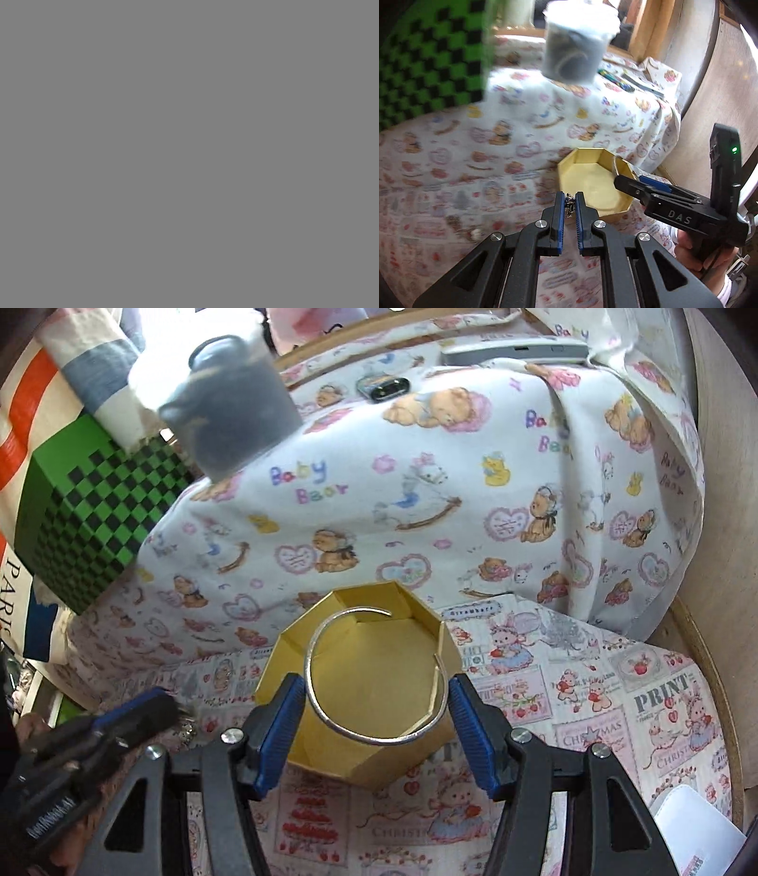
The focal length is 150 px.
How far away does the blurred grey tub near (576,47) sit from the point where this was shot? Looks like 5.1in.
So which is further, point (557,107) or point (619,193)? Point (619,193) is the farther one.
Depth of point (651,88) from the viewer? It's about 9.3in away.
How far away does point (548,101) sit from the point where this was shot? Depth: 6.1in.
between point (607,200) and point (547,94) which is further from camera Farther: point (607,200)
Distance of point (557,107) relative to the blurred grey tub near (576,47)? The distance is about 3.0in.
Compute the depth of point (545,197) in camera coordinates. Roughly 8.3in.
